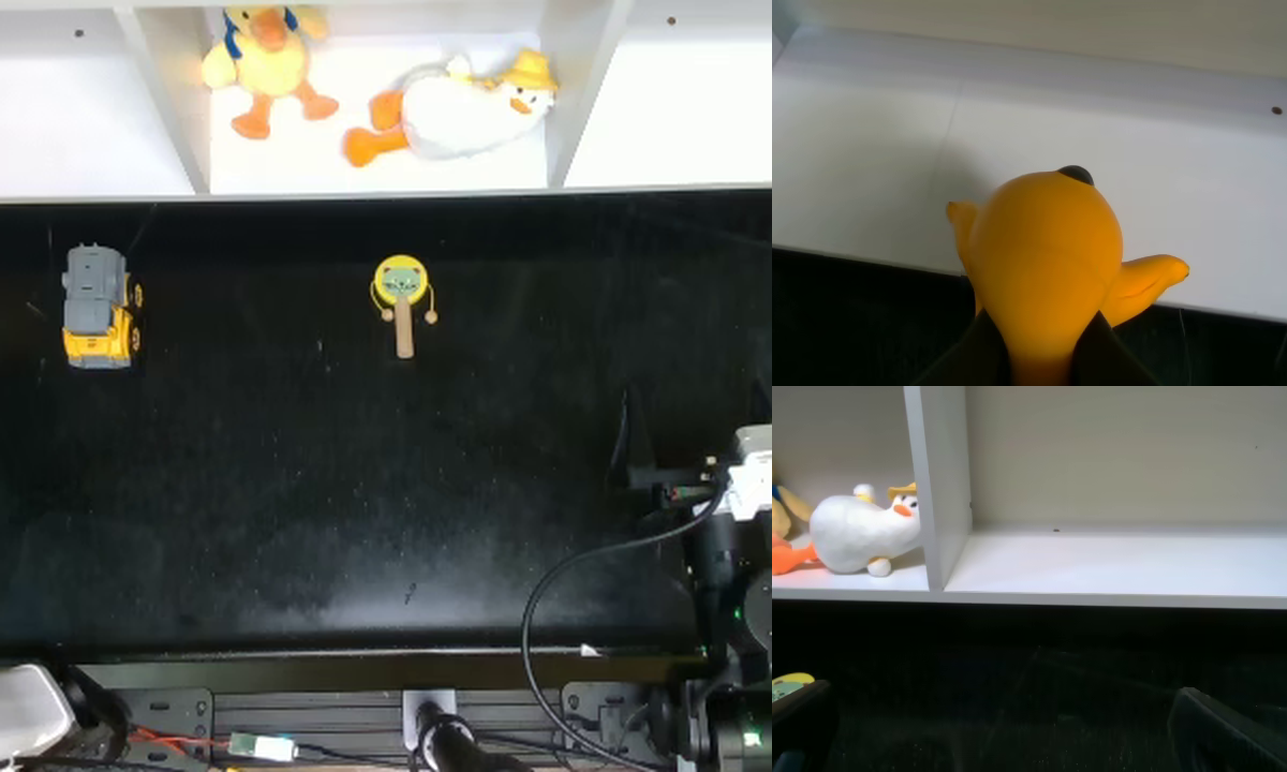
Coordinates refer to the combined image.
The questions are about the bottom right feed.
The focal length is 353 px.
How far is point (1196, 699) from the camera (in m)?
0.087
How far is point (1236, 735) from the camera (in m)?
0.073
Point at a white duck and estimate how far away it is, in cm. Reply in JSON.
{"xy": [866, 530], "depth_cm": 33.4}
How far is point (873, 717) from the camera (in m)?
0.305
